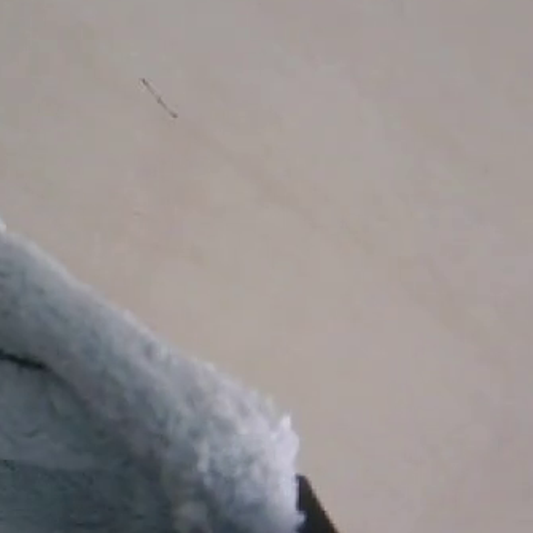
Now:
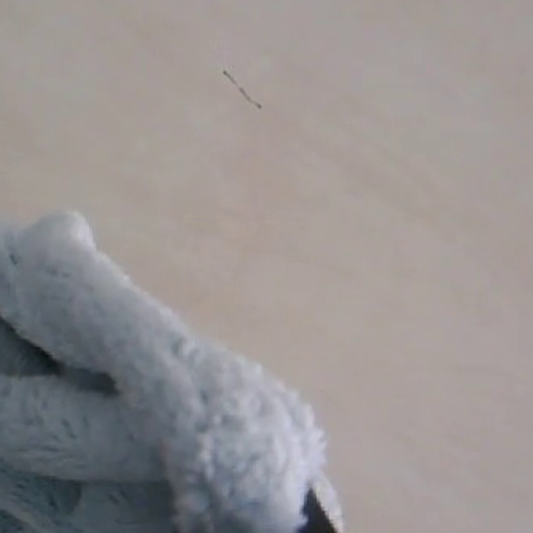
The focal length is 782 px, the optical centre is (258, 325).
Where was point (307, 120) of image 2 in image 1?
[225, 132]
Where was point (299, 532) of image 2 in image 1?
on the gripper
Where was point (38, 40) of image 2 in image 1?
out of view
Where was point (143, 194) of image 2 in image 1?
[61, 194]
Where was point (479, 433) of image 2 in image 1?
[367, 436]
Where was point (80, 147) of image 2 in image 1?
[0, 143]
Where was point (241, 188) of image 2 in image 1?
[157, 194]
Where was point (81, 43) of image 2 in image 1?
[7, 42]
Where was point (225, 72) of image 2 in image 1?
[147, 80]
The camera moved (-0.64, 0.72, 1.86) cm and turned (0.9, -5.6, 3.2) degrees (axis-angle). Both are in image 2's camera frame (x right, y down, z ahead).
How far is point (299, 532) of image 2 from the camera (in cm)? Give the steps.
Same point in image 1: it moves with the camera, so can't triangulate
Estimated depth: about 9.7 cm
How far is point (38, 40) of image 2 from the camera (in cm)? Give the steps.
Same point in image 1: out of view, so can't triangulate
Estimated depth: about 31.8 cm
